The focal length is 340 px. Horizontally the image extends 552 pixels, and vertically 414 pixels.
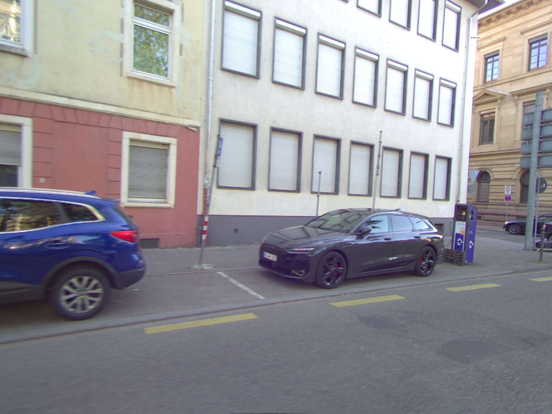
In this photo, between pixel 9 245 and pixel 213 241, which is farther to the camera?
pixel 213 241

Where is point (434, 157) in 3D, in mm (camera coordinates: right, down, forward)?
(7604, -2311, 16516)

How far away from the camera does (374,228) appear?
8127 mm

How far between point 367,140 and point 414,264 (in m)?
6.95

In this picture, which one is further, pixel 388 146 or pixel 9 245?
pixel 388 146

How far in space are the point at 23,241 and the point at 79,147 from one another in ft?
16.2

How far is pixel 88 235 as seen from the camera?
4.37m

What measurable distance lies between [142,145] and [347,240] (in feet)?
20.0

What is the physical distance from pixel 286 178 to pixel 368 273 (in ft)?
16.8

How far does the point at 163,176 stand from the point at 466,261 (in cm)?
902

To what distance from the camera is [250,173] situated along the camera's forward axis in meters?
11.1

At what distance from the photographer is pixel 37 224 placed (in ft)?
13.8

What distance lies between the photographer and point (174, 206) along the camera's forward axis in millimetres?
9710

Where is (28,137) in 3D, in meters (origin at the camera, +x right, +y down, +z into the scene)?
(-5.66, -1.53, 7.66)

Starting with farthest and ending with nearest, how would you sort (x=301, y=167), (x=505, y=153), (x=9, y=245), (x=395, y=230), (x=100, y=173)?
(x=505, y=153)
(x=301, y=167)
(x=100, y=173)
(x=395, y=230)
(x=9, y=245)

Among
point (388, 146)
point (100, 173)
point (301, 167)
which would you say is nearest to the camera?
point (100, 173)

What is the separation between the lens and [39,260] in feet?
13.4

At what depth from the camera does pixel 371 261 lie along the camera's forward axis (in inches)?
283

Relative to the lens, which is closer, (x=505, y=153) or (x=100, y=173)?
(x=100, y=173)

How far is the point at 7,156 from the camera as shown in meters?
7.61

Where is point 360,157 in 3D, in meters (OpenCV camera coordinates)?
(3.43, -1.91, 13.86)

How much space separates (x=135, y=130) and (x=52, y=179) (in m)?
2.30

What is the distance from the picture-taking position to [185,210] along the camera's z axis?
9913mm
